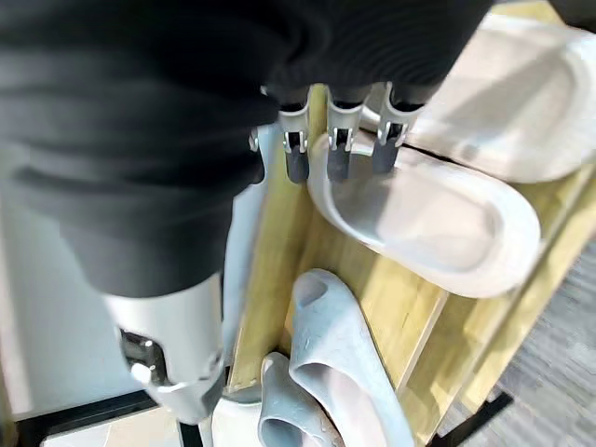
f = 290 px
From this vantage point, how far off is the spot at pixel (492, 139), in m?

0.222 m, roughly.

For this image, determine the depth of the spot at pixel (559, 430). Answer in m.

0.534 m, roughly.

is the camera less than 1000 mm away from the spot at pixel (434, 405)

yes

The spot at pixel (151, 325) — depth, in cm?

Around 6.2 cm.

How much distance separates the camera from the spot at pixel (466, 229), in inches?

9.3 in or so.

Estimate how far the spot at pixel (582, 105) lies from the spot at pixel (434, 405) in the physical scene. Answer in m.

Somewhere around 0.453 m.

